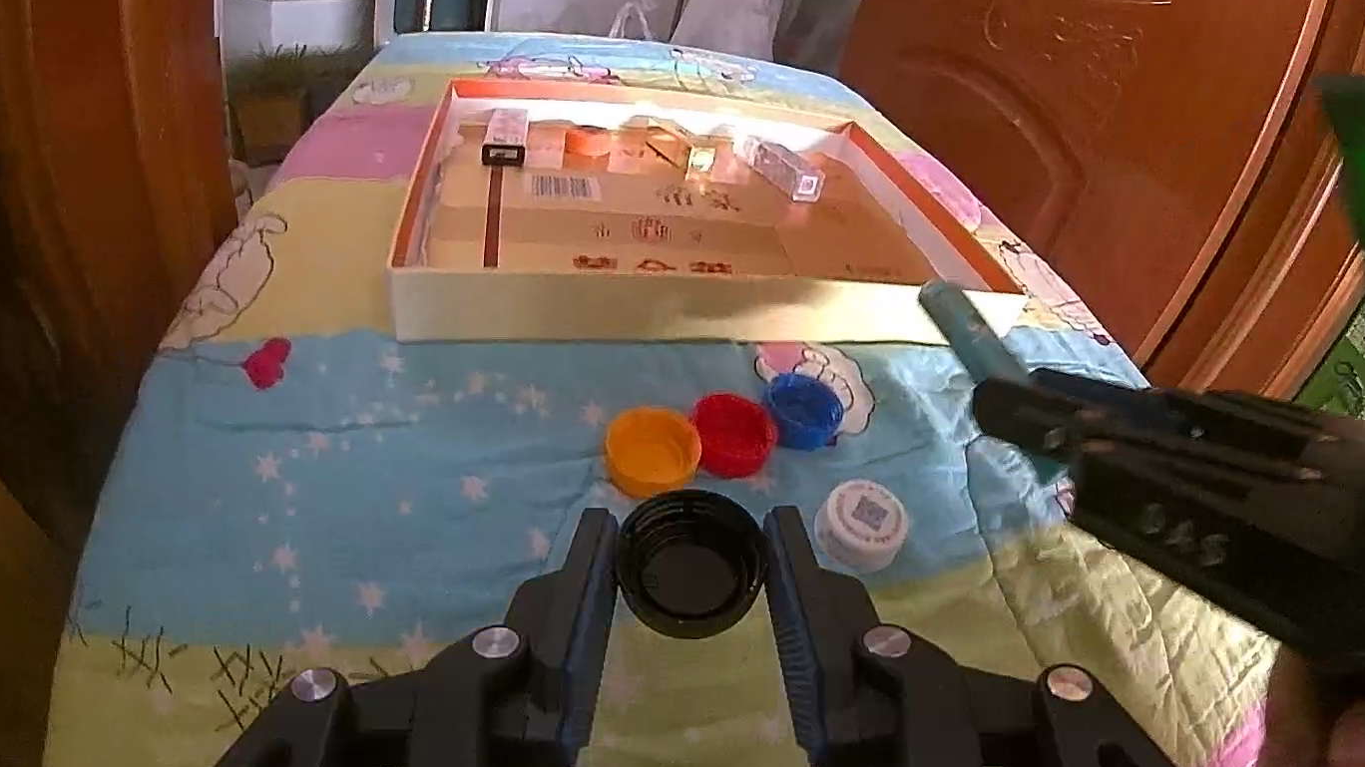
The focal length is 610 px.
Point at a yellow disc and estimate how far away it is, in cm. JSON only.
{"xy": [652, 446], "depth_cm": 19.5}
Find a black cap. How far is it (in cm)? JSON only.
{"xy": [690, 554], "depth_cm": 12.3}
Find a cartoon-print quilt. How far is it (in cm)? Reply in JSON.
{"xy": [319, 491], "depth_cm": 16.0}
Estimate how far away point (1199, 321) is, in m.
0.51
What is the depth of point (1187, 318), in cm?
52.3
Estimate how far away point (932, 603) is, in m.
0.18
